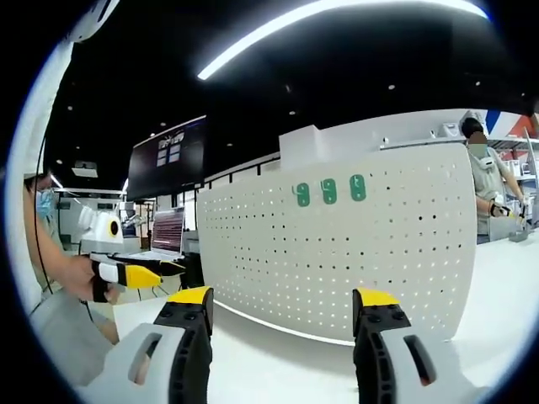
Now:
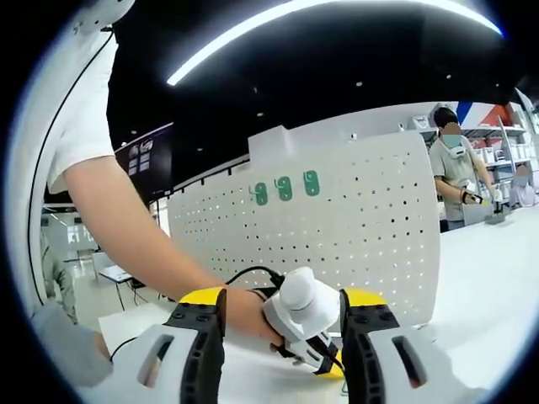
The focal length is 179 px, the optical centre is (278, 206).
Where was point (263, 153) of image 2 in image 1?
[293, 152]
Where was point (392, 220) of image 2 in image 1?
[433, 233]
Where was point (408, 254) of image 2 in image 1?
[445, 269]
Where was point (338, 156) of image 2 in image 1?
[385, 161]
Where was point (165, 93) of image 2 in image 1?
[196, 87]
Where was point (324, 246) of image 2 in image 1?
[364, 254]
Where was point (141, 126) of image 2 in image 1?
[171, 120]
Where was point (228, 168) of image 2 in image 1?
[257, 165]
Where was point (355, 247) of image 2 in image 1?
[395, 257]
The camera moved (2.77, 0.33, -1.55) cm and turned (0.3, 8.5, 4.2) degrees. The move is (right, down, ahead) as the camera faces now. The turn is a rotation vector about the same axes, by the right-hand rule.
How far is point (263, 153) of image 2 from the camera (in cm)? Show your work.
Same point in image 1: (293, 152)
Lens distortion: small
Without the rotation = (293, 152) rotated by (-0.3, -8.5, -4.2) degrees = (262, 153)
Shift in x = 262 - 263 = -1 px, too small to triangulate
Estimated depth: about 301.9 cm
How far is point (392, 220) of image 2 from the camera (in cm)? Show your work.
Same point in image 1: (433, 233)
Lens distortion: too large to triangulate
Estimated depth: about 24.9 cm
